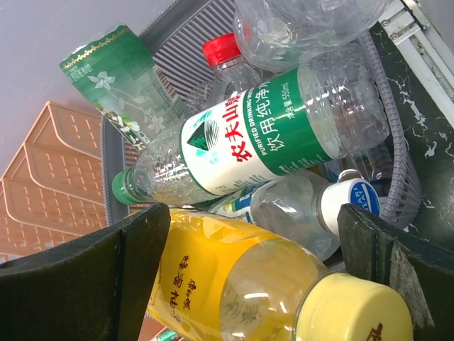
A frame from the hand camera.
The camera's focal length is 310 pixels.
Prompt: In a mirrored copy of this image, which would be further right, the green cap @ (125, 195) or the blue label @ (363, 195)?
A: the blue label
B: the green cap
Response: B

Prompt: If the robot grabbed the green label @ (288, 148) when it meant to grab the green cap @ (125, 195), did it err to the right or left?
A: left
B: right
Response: B

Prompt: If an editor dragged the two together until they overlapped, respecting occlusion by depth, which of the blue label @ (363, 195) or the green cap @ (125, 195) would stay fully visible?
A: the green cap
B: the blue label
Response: B

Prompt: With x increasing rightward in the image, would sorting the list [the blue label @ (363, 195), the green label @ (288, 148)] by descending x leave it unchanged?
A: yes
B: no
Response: A

